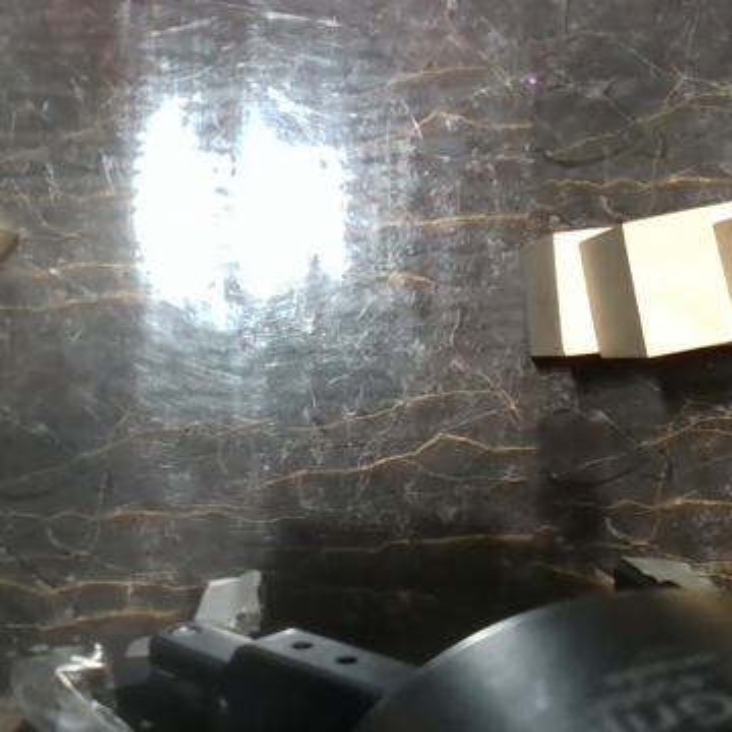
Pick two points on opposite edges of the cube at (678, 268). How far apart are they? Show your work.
Real size ≈ 4.8 cm
Endpoints: (668, 214), (693, 349)
Apparent size = √((693 − 668)² + (349 − 214)²) = 137 px
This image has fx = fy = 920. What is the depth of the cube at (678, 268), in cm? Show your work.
Depth = focal length × real size / apparent size = 920 × 4.8 / 137 = 32.2 cm
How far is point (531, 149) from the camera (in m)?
0.421
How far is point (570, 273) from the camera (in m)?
0.373
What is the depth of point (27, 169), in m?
0.422
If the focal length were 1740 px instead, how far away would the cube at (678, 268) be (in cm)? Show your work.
Depth = focal length × real size / apparent size = 1740 × 4.8 / 137 = 61.0 cm
